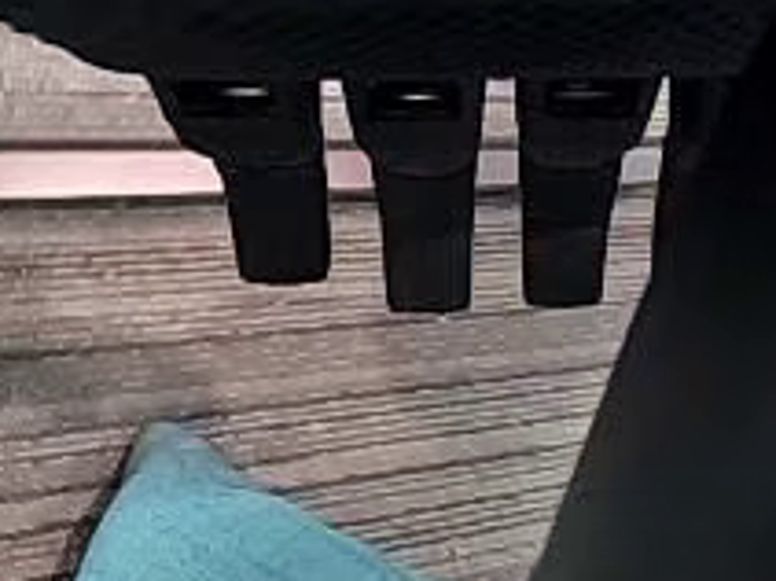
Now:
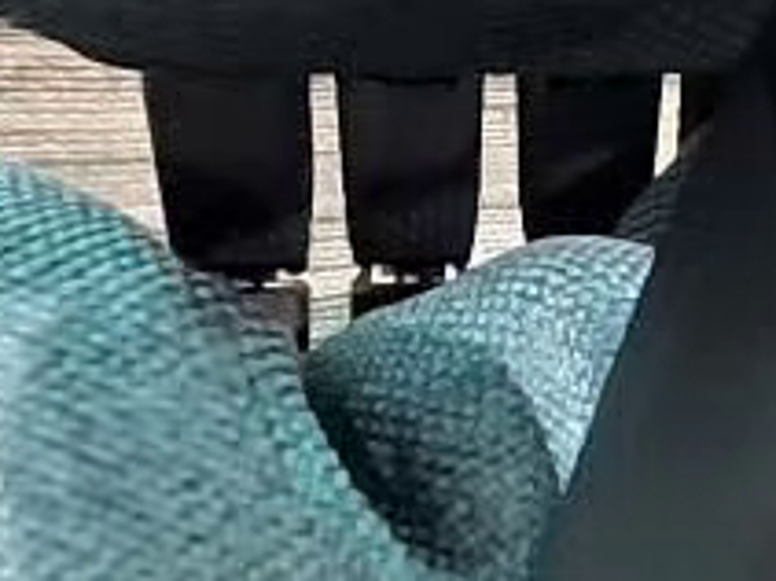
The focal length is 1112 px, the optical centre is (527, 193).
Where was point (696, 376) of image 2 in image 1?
on the gripper
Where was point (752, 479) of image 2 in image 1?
on the gripper
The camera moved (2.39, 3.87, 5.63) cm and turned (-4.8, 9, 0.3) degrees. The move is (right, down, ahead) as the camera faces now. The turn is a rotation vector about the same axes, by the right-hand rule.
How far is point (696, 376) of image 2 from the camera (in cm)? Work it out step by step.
In image 1: it moves with the camera, so can't triangulate
Depth ≈ 6.9 cm
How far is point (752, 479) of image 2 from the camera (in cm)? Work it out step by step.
In image 1: it moves with the camera, so can't triangulate
Depth ≈ 6.5 cm
